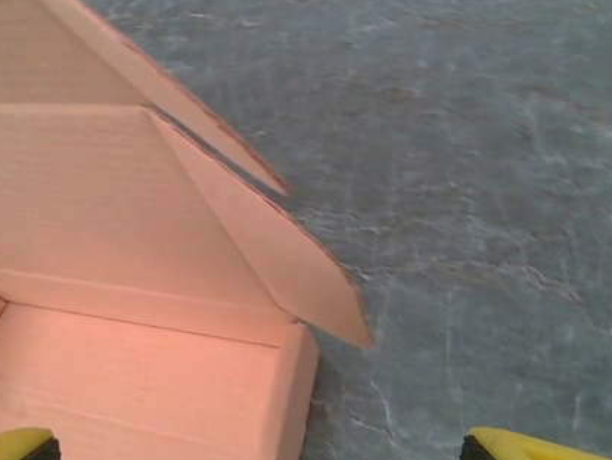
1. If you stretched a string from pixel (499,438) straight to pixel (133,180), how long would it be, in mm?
83 millimeters
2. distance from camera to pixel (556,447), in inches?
3.3 inches
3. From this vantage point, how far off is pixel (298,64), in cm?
27.6 centimeters
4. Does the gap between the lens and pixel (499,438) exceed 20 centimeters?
No
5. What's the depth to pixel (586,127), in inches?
9.1 inches
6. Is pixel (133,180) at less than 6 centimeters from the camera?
No
